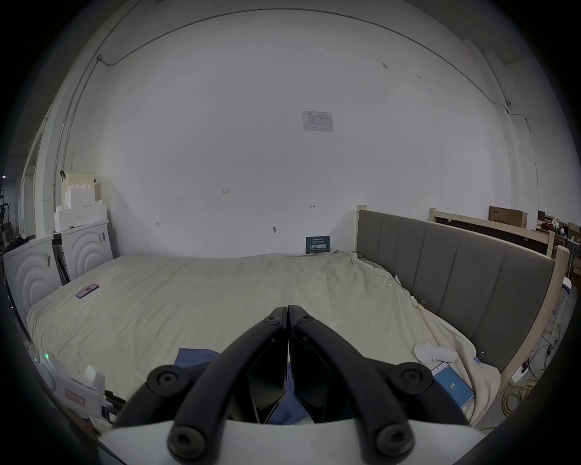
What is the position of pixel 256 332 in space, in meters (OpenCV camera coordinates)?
(-0.017, 0.048, 0.073)

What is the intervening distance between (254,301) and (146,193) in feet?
4.296

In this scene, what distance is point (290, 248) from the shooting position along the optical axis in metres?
1.248

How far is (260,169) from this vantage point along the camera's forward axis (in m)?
1.129

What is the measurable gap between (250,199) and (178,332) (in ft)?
3.072

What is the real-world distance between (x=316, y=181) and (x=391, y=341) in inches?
41.45

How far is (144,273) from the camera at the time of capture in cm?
78.0

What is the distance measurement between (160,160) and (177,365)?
1.405 m

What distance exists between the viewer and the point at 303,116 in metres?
1.069

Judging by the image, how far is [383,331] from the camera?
41.0cm

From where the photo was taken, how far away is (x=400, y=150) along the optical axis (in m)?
1.157

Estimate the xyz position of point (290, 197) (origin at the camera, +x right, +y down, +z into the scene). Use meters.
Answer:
(-0.001, -0.249, 1.181)

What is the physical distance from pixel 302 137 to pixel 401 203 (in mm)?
961

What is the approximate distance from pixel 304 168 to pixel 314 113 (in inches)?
17.54

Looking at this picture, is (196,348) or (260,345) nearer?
(260,345)

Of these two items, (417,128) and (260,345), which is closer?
(260,345)

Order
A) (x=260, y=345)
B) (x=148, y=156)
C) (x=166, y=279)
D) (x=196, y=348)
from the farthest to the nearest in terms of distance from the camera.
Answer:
1. (x=148, y=156)
2. (x=166, y=279)
3. (x=196, y=348)
4. (x=260, y=345)

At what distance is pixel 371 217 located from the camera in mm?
943

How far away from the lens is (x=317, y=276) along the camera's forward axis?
0.818 meters

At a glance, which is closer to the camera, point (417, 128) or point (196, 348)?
point (196, 348)

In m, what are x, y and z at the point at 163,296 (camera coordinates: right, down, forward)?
(-0.566, 0.281, 0.593)

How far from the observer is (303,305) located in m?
0.589

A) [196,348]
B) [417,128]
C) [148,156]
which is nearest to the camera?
[196,348]
